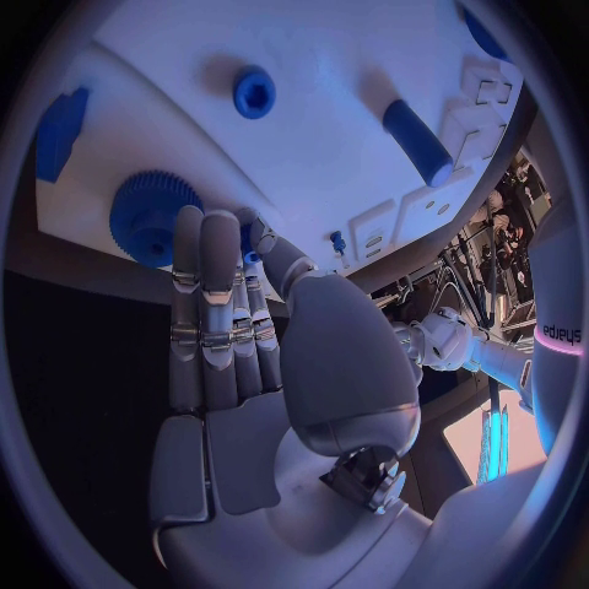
the spot at (222, 122) further than 4 inches from cam
Yes or no?
No
what is distance between the spot at (222, 122) and the spot at (209, 150)
[inches]
roughly 0.8 inches
what is distance between the spot at (325, 152) and the spot at (312, 129)
[inches]
roughly 0.7 inches
I'd like to know which is nearer the camera: the spot at (419, 180) or the spot at (308, 128).
Looks like the spot at (308, 128).
Can you estimate how far the spot at (351, 182) is from the spot at (308, 128) in inches?
That's roughly 2.2 inches.
